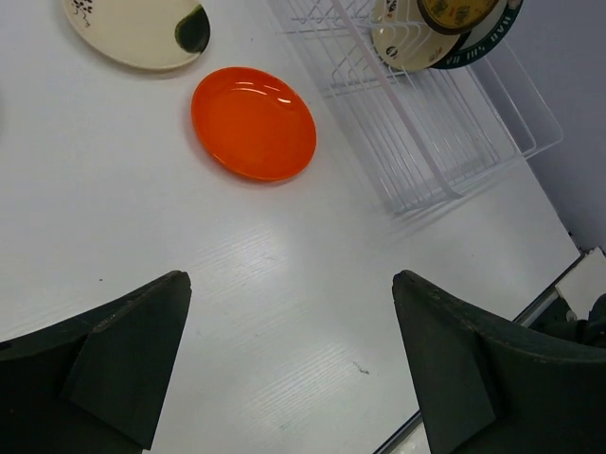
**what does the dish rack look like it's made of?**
It looks like white coated metal wire.

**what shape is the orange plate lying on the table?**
It's round, seen at an angle so it looks like an oval.

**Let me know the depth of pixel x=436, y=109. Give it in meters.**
~0.618 m

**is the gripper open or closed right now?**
open

